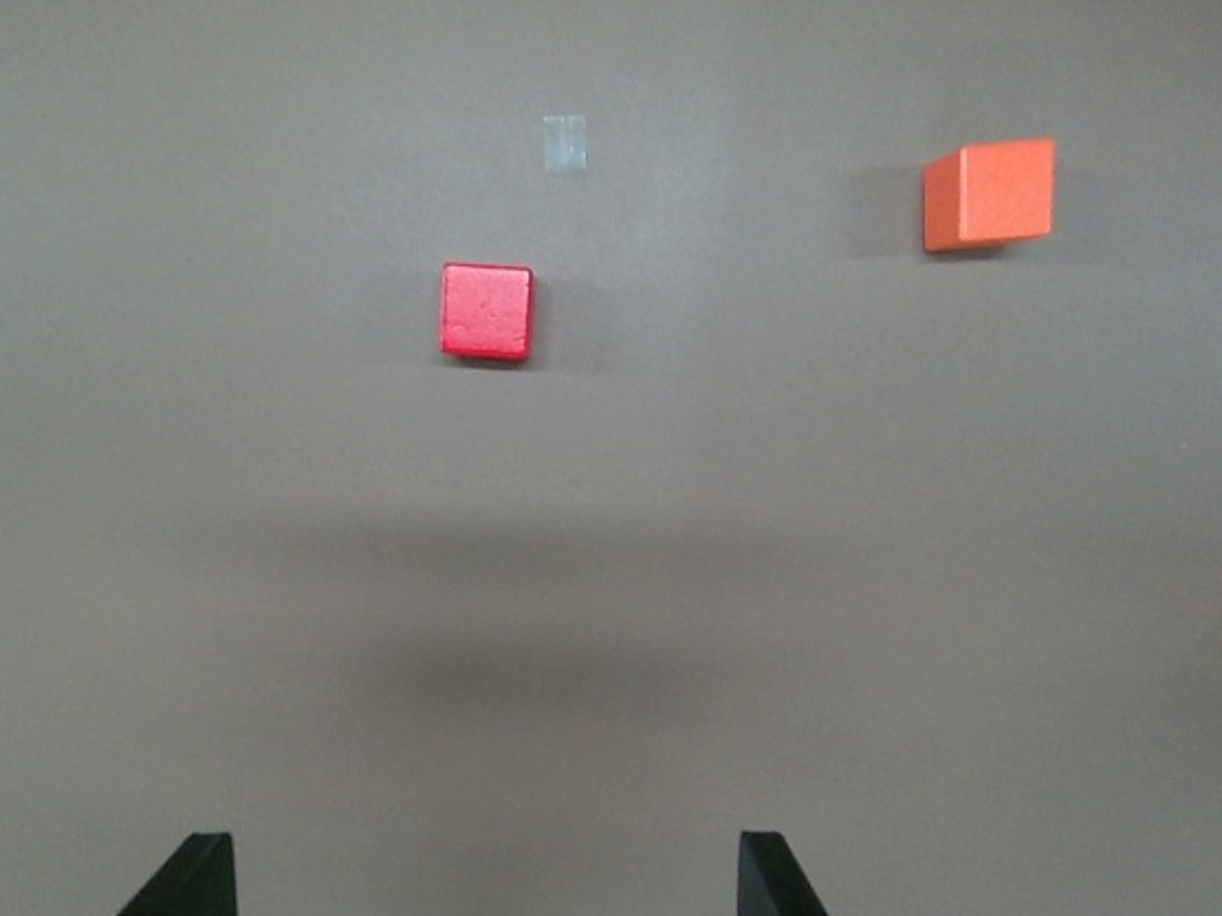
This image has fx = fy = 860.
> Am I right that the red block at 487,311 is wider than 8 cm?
no
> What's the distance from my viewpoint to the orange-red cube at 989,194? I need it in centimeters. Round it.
approximately 46 cm
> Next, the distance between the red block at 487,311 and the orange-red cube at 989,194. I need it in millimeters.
approximately 278 mm
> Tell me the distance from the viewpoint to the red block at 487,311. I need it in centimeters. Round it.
approximately 47 cm
